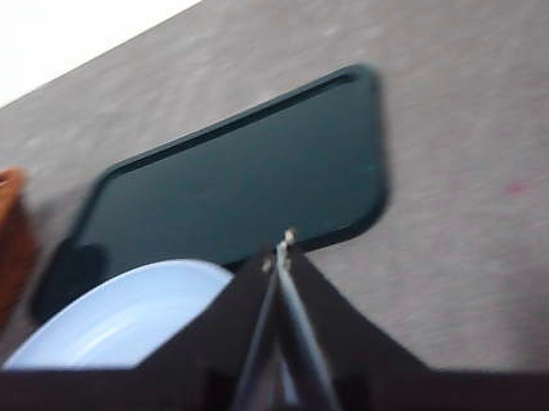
Seen from the wrist camera, the plate at x=121, y=321 is offset from the fingertips by 90 mm to the left.
Only counting the approach direction, the plate at x=121, y=321 is forward of the fingertip plane by 166 mm.
From the hand camera's perspective, the plate at x=121, y=321 is offset from the gripper centerline by 139 mm down.
